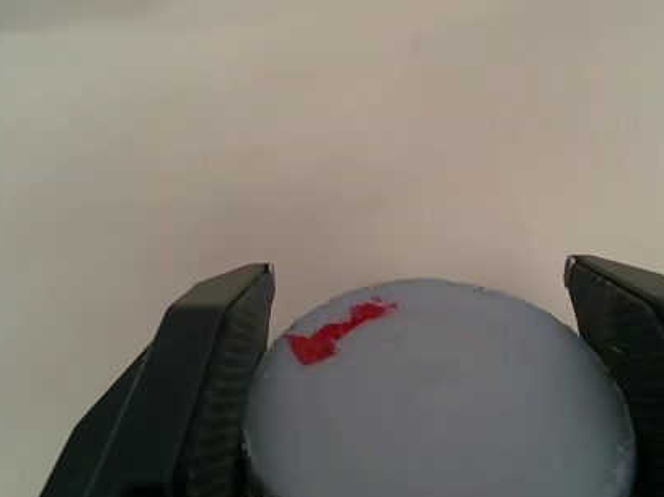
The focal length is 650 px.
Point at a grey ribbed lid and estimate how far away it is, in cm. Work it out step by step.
Pixel: (441, 463)
Edge pixels: (247, 452), (633, 452)
Size in pixels = 633 - 247 = 386 px
Physical size ~ 4.3 cm
Distance from the camera = focal length * physical size / size in pixels = 650 * 4.3 / 386 = 7.2 cm
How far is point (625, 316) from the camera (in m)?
0.081
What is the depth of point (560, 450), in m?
0.069
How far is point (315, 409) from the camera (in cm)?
7.5
